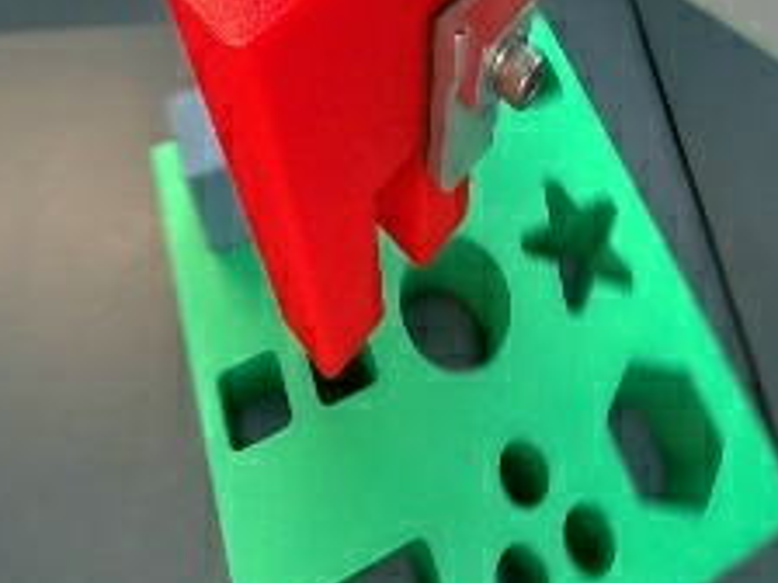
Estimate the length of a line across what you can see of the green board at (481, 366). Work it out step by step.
Physical size ≈ 23.0 cm
Endpoints: (211, 459), (690, 295)
Size in the image = sqrt((690 - 211)^2 + (459 - 295)^2) = 506 px
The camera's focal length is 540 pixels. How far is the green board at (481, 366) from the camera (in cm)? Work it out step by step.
Distance from the camera = focal length * physical size / size in the image = 540 * 23.0 / 506 = 24.5 cm
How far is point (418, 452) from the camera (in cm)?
22.7
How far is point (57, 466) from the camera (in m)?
0.260
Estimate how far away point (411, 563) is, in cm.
25.2
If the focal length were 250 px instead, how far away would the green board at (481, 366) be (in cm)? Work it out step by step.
Distance from the camera = focal length * physical size / size in the image = 250 * 23.0 / 506 = 11.4 cm
